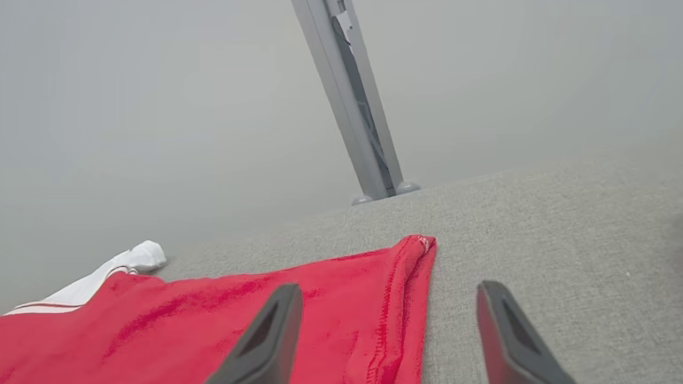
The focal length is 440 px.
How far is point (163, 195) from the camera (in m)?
0.729
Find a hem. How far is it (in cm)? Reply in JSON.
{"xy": [393, 327], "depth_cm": 21.5}
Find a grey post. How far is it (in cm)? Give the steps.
Location: (338, 53)
Edge pixels: (312, 54), (363, 37)
Apparent span = sqrt((363 - 312)^2 + (54 - 37)^2) = 54 px
Actual span: about 7.2 cm
Depth = focal length * actual span / apparent span = 440 * 7.2 / 54 = 58.7 cm
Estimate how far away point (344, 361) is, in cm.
21.6
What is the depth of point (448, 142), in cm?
64.9
